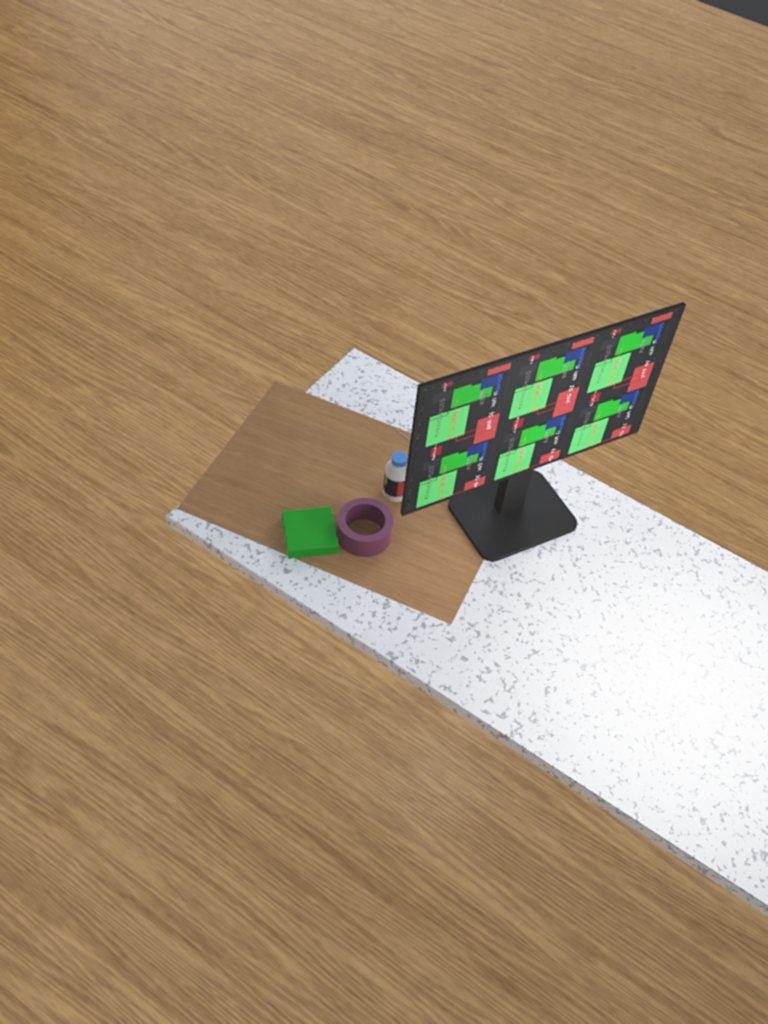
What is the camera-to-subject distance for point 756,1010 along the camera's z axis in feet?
7.972

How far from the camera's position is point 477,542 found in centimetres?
203.5

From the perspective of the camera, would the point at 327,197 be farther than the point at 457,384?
Yes

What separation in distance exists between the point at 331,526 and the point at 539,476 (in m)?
0.450

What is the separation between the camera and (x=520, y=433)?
1.881 metres

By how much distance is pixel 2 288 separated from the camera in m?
3.786

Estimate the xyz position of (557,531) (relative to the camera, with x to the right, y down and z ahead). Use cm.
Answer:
(33.8, 3.8, 206.6)

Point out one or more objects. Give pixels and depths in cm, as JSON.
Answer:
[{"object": "monitor", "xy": [530, 428], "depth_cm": 188.4}]

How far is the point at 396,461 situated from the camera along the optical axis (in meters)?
2.024

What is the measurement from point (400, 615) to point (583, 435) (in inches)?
18.97

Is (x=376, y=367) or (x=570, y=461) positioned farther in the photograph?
(x=570, y=461)

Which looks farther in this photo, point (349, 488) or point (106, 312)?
point (106, 312)

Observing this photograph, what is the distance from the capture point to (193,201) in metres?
4.187

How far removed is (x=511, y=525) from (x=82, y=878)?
135.1 cm

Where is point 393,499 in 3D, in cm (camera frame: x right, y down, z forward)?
(1.9, -2.5, 209.1)

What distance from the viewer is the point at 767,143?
187.57 inches

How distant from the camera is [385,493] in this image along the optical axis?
6.864 feet

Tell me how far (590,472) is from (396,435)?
1.386 meters
